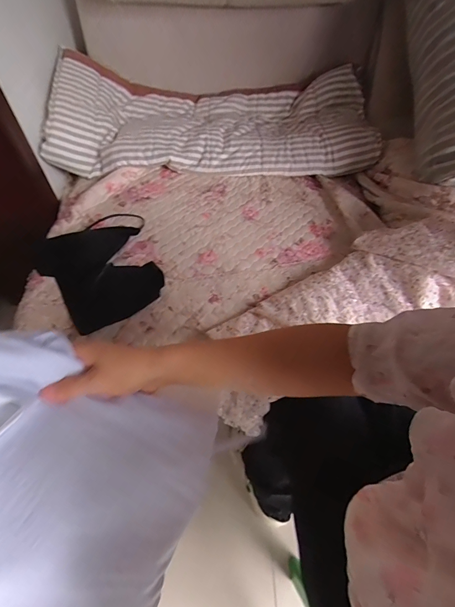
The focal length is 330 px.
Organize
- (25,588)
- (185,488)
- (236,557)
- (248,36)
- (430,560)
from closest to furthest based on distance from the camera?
(430,560), (25,588), (185,488), (236,557), (248,36)

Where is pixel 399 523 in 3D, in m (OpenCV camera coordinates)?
(0.143, 0.182, 0.271)

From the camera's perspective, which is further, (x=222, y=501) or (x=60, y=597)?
(x=222, y=501)

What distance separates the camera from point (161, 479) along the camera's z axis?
1.016 ft

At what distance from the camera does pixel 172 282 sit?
62.5 centimetres

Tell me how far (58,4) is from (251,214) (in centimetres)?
75.2

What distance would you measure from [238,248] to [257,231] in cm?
7.0

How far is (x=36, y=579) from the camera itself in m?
0.242

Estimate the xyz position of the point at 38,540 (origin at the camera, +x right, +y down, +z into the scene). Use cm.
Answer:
(-14.5, 18.2, 25.1)

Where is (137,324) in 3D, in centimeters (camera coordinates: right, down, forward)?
(-16.2, 3.8, 59.0)

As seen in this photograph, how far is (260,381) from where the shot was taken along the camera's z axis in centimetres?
34.1

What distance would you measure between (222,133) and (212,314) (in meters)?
0.519

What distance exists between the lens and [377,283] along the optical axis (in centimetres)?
58.0

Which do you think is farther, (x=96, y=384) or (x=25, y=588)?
(x=96, y=384)

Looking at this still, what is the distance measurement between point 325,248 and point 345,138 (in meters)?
0.335

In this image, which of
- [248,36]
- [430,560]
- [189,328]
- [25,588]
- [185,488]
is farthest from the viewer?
[248,36]

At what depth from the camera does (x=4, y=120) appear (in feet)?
1.990

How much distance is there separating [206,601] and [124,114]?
3.836 ft

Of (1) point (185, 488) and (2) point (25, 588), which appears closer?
(2) point (25, 588)

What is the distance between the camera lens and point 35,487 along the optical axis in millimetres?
267

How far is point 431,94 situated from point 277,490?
83.4 centimetres

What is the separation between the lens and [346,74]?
2.814 ft

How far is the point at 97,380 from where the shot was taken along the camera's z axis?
12.86 inches
